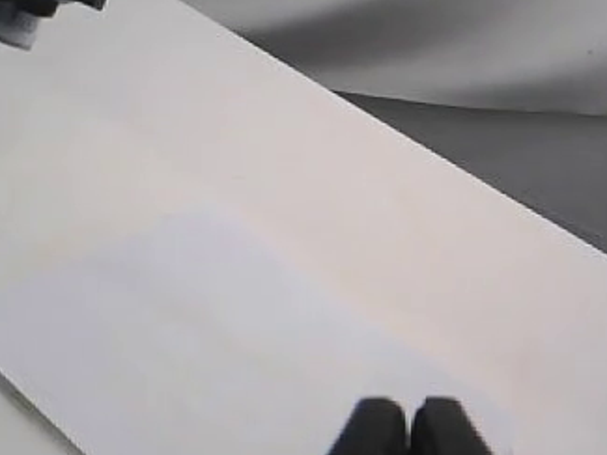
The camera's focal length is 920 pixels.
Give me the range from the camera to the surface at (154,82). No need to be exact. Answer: 36 inches
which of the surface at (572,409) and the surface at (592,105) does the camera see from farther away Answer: the surface at (592,105)
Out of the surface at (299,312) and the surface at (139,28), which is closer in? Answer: the surface at (299,312)
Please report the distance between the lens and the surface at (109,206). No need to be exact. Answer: 29 inches
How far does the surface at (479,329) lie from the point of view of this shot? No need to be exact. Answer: 27 inches
